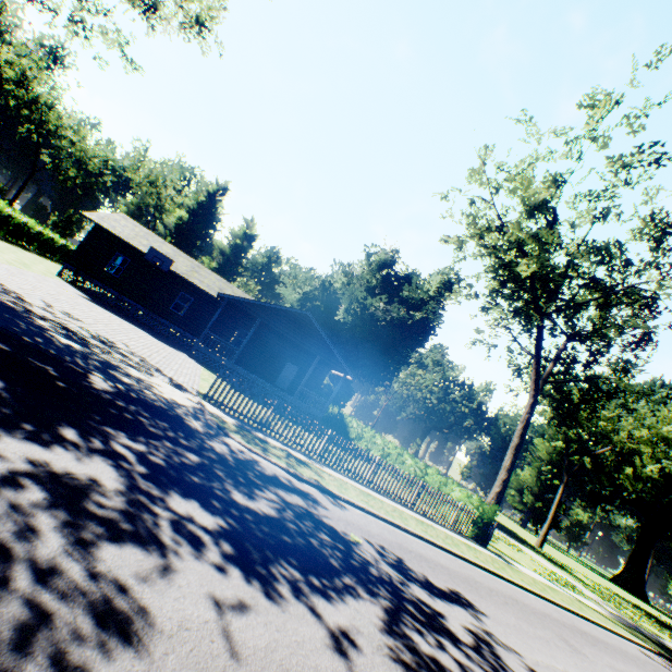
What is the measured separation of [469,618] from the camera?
6994 millimetres

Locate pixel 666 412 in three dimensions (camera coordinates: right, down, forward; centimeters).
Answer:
(3744, 864, 3966)

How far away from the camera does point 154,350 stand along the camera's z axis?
55.5ft

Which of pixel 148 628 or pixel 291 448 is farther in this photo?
pixel 291 448

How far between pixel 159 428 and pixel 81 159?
69.2 meters

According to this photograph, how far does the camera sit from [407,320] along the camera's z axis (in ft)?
129

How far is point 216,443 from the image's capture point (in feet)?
27.4

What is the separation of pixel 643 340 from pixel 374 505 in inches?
619

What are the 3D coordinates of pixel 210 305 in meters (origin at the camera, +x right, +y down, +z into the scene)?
(-9.82, -2.40, 27.26)

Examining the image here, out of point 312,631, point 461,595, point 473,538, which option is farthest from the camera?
point 473,538

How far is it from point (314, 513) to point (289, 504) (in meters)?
0.75

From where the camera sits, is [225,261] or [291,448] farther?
[225,261]

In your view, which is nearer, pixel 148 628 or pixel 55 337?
pixel 148 628

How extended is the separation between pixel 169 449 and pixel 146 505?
2207 mm

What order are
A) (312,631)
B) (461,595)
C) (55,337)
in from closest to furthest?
(312,631)
(461,595)
(55,337)

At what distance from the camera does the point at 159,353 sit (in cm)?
1692

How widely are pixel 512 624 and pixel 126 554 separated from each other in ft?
29.5

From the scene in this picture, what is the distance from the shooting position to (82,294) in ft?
71.7

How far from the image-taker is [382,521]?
1056 cm

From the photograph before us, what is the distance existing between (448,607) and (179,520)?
5.70 metres

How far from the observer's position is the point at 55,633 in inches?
94.4

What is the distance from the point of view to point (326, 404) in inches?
1012

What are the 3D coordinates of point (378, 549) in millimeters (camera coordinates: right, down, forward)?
(950, 4791, 7840)
